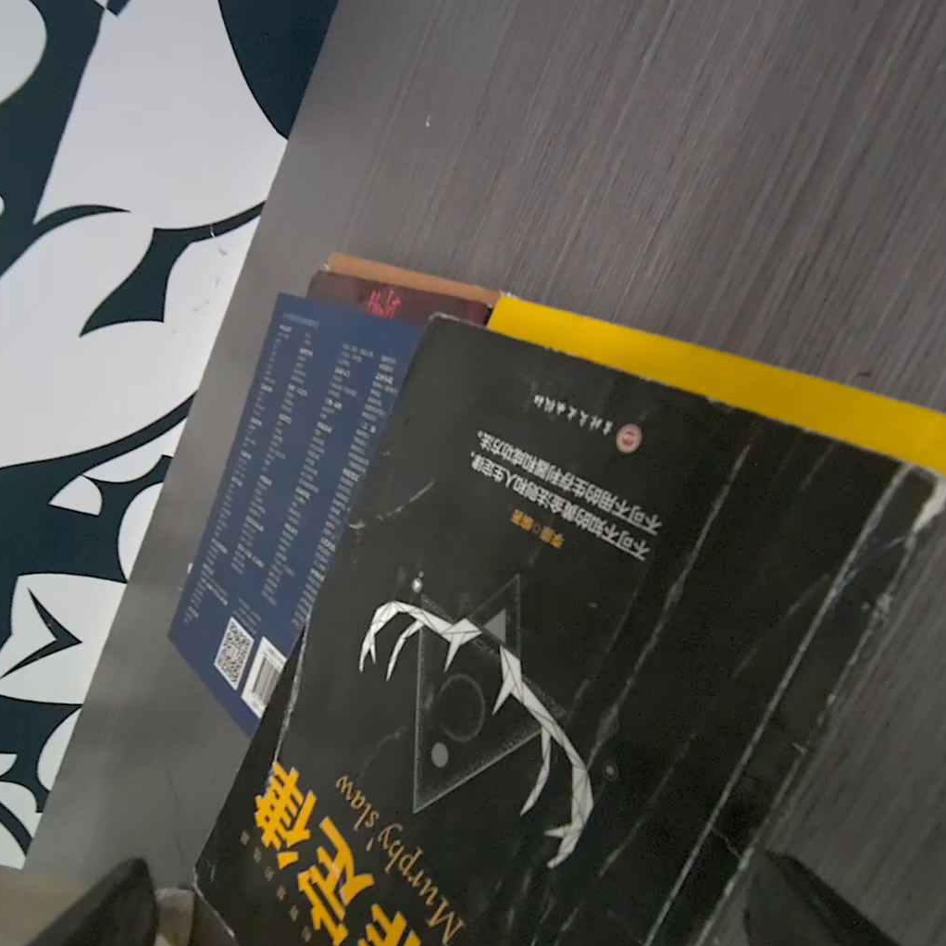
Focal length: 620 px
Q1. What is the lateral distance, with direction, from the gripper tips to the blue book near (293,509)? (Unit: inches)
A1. Something like 3.2in left.

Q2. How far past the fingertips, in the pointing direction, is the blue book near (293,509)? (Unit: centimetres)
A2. 19.8cm along the approach axis.

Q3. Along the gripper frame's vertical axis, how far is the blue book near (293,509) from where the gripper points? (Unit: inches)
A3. Move 1.3in down.

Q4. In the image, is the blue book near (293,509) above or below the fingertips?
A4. In the image, the blue book near (293,509) is above the fingertips.

